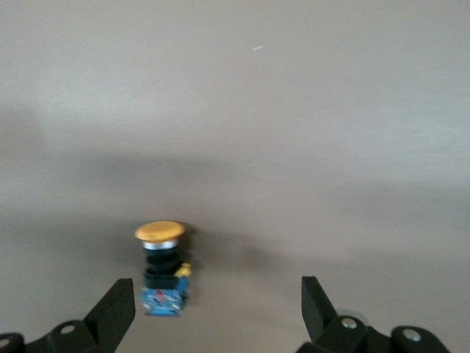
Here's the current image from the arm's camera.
Q1. State the lateral offset of the push-button switch at (161,266) with respect to the gripper tips. [centimeters] Return JSON. Use signs: + is right.
A1. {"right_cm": -5.1}

Q2. Is the push-button switch at (161,266) beyond where the jaws end up after a 10 cm advance along their pointing direction? Return JSON.
A2. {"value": false}

